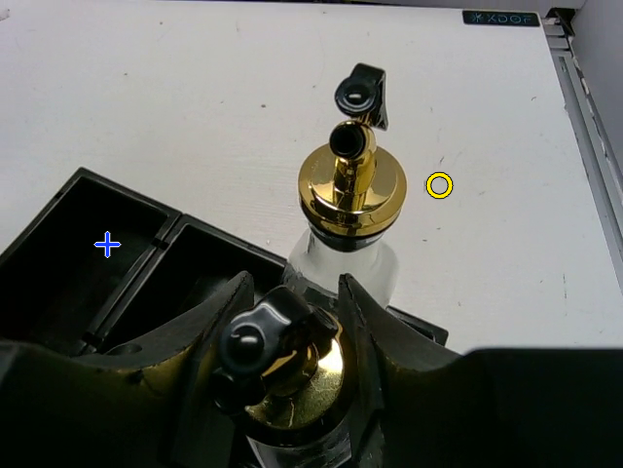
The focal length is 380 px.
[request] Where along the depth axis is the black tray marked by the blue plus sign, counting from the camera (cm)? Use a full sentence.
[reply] In camera coordinates, the black tray marked by the blue plus sign has a depth of 41.1 cm.
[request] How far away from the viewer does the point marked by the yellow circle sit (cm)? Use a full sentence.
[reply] The point marked by the yellow circle lies at roughly 43.3 cm from the camera.
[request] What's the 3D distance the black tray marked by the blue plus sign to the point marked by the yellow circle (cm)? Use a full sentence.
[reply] The Euclidean distance from the black tray marked by the blue plus sign to the point marked by the yellow circle measures 37.3 cm.
